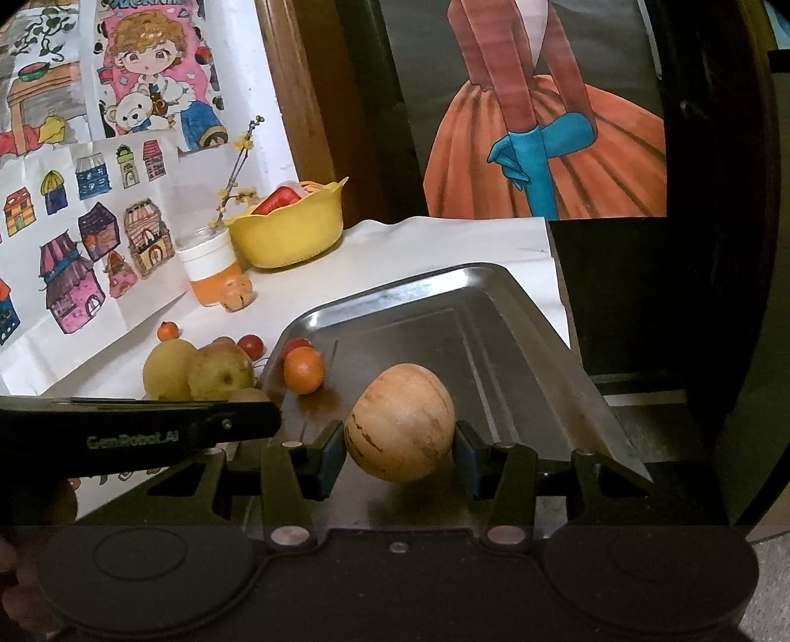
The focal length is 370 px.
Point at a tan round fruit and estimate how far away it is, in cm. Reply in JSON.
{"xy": [399, 428], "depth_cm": 12.1}
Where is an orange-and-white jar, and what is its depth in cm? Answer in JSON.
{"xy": [207, 255], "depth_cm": 43.9}
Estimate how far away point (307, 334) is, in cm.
32.8
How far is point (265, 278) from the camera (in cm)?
52.1
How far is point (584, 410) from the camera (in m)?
0.15
